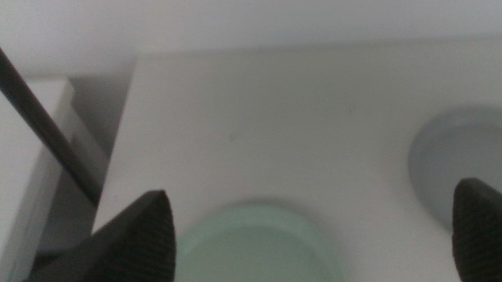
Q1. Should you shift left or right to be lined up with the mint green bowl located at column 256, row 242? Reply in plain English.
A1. To center on the mint green bowl located at column 256, row 242, the arm must translate left.

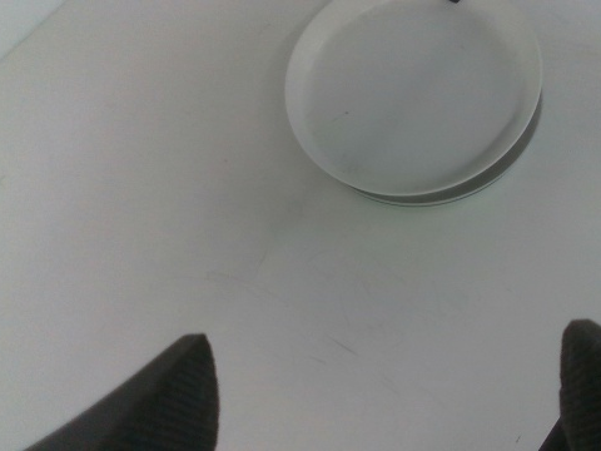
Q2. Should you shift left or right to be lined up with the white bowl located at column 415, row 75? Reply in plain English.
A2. To center on the white bowl located at column 415, row 75, the arm must translate right.

